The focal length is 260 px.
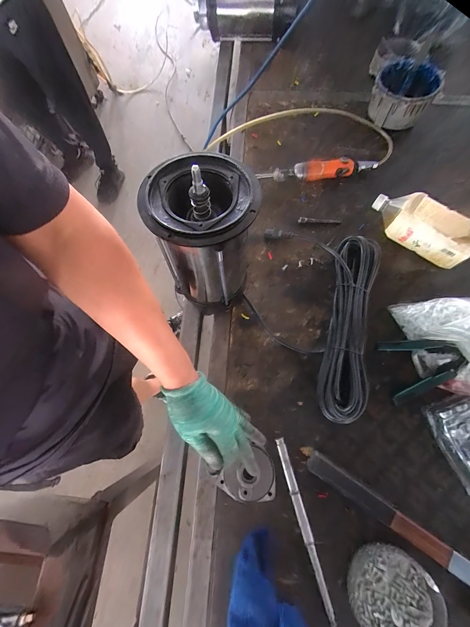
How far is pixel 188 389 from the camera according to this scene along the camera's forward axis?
0.350 m

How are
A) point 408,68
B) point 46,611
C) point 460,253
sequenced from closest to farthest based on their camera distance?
point 46,611, point 460,253, point 408,68

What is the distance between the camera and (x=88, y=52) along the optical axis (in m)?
1.851

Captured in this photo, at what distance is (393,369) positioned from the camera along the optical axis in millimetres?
493

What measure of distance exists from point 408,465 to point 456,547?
0.387ft

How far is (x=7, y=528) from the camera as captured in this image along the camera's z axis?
1.443ft

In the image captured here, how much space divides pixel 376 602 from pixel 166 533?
334mm

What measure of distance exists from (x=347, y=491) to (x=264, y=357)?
0.252 metres

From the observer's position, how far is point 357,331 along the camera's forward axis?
1.526 ft

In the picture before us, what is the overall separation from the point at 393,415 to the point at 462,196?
0.587 metres

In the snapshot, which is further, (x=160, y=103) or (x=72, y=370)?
(x=160, y=103)

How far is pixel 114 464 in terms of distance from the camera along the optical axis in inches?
44.75

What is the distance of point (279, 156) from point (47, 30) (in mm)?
1139

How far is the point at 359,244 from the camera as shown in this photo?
51.4cm

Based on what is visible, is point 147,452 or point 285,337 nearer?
point 285,337

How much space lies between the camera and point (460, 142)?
0.614 m

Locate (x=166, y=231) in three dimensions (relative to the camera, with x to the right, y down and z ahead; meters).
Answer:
(-0.076, -0.091, 0.284)

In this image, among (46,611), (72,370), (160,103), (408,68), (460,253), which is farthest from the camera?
(160,103)

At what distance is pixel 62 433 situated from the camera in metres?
0.393

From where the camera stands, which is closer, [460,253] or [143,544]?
[460,253]

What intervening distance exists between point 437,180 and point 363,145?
0.677 feet

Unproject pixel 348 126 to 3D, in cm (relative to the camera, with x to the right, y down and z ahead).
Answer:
(30.1, -49.4, 67.5)

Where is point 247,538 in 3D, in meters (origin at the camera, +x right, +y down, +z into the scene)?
(0.019, 0.347, 0.394)
